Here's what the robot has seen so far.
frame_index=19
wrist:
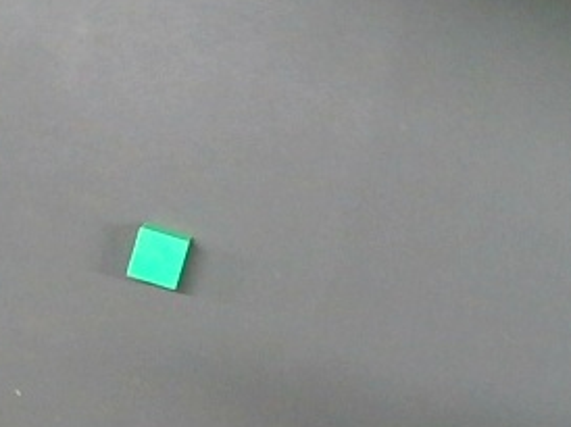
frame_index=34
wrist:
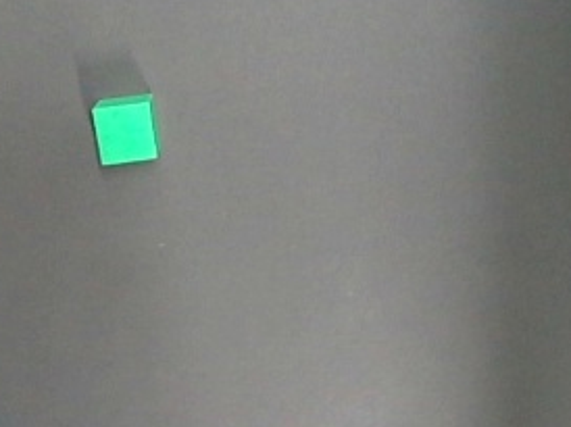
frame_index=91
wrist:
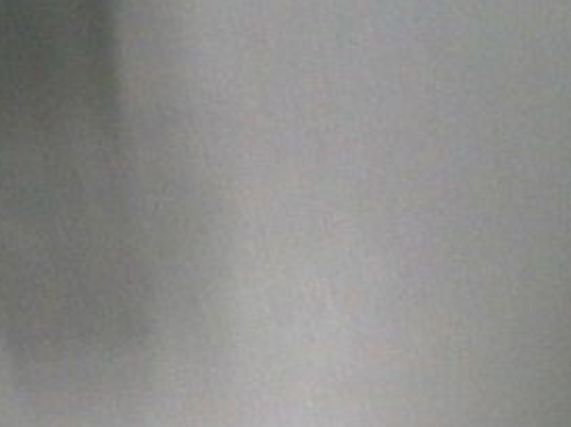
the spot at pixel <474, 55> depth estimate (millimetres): 223
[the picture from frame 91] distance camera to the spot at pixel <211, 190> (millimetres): 230
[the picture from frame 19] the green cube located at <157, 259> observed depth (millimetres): 565
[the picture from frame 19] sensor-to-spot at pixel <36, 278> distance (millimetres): 574
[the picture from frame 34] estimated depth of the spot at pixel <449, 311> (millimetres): 581
